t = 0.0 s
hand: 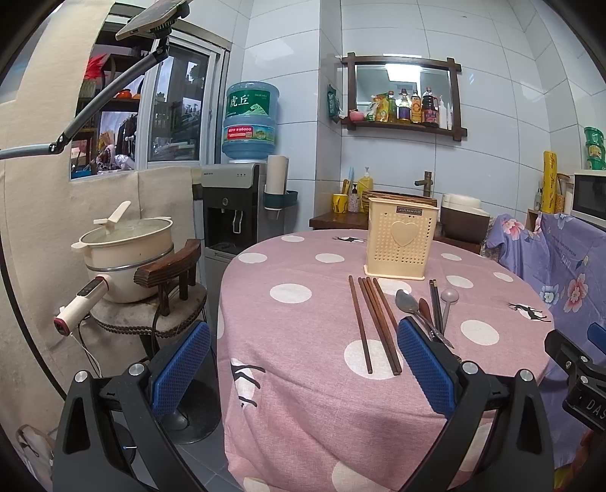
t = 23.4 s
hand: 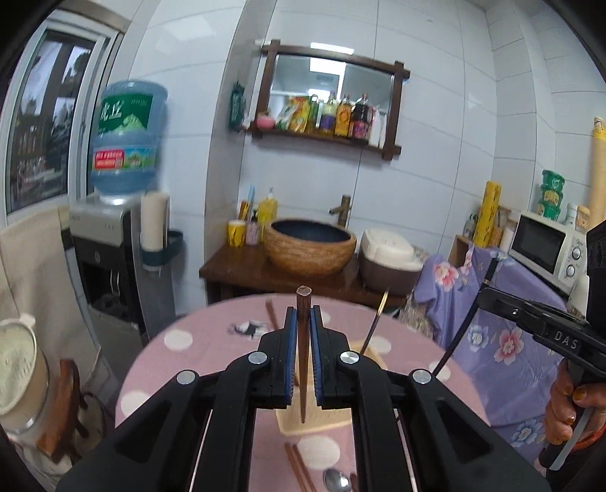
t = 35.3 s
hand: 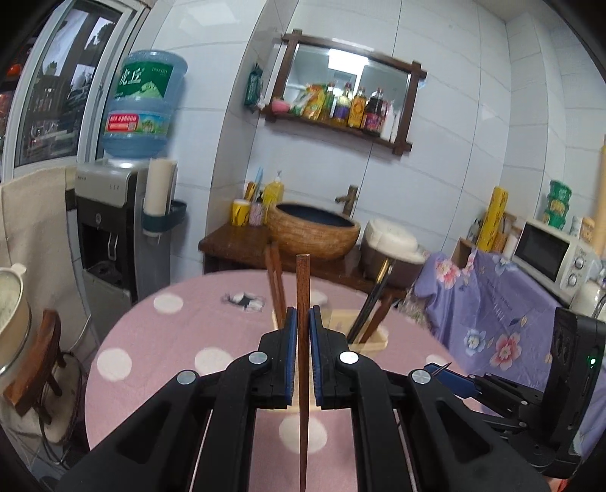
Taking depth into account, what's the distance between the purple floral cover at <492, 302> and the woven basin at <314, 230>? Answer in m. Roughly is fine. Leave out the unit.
0.88
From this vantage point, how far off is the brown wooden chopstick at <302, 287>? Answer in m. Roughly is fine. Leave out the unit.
0.13
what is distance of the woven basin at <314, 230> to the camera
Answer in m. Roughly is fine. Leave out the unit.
0.77
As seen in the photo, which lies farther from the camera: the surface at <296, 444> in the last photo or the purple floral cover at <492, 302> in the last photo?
purple floral cover at <492, 302> in the last photo
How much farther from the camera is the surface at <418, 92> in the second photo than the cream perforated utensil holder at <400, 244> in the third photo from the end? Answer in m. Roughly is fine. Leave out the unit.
0.48
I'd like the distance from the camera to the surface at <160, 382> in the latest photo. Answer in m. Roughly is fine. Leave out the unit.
0.27
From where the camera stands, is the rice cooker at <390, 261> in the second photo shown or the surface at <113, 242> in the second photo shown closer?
surface at <113, 242> in the second photo shown
